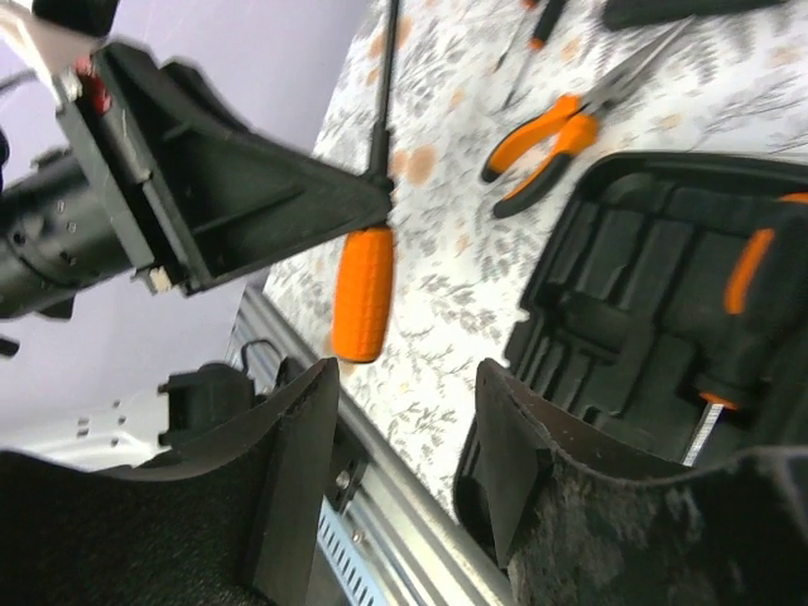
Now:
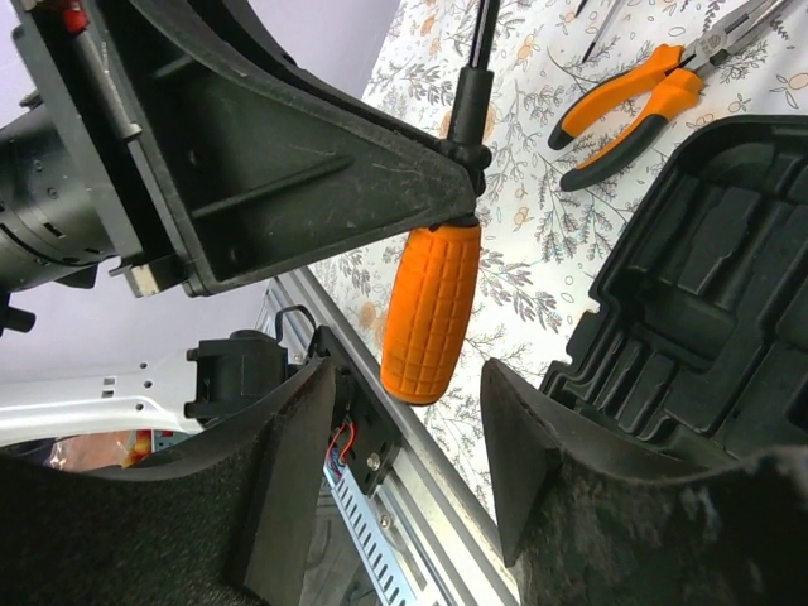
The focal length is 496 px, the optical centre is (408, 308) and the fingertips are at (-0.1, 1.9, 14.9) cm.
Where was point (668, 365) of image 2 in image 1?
[585, 361]
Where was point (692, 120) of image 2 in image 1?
[592, 156]
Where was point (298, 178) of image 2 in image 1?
[266, 203]
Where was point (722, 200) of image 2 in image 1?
[617, 220]
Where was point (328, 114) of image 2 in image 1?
[285, 159]
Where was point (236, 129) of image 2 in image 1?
[220, 172]
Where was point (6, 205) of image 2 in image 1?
[28, 239]
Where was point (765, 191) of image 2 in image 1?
[648, 211]
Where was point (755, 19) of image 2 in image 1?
[631, 75]
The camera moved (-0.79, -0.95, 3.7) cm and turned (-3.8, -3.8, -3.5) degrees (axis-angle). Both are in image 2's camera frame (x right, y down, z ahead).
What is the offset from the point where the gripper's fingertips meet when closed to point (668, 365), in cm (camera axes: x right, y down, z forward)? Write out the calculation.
Match in image 1: (585, 361)
Lens distortion: small
Corrected for the turn = (585, 361) rotated by (3.8, 3.8, 3.5) degrees = (619, 341)
Disparity in x = 619 − 668 = -49 px
Pixels from centre = 619 − 408 = 211 px
Depth = (focal length × move right − pixels from centre × move ahead) / disparity = (496 × (-0.79) − 211 × 3.7) / (-49) = (-391.84 − 780.7) / (-49) = -1172.54 / (-49) = 23.9 cm
Right of the camera ≈ 12.7 cm
Down from the camera ≈ 2.8 cm
Offset = (right, down, depth) − fingertips = (12.7, 2.8, 23.9) − (-0.1, 1.9, 14.9) = (12.8, 0.9, 9.0) cm
Between the fingers? no
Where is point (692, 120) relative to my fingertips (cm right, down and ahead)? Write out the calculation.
Match in image 1: (592, 156)
Lens distortion: small
Corrected for the turn = (592, 156) rotated by (3.8, 3.8, 3.5) degrees = (646, 128)
Disparity in x = 646 − 692 = -46 px
Pixels from centre = 646 − 408 = 238 px
Depth = (focal length × move right − pixels from centre × move ahead) / disparity = (496 × (-0.79) − 238 × 3.7) / (-46) = (-391.84 − 880.6) / (-46) = -1272.44 / (-46) = 27.7 cm
Right of the camera ≈ 16.1 cm
Down from the camera ≈ -10.6 cm
Offset = (right, down, depth) − fingertips = (16.1, -10.6, 27.7) − (-0.1, 1.9, 14.9) = (16.2, -12.5, 12.8) cm
Between the fingers? no
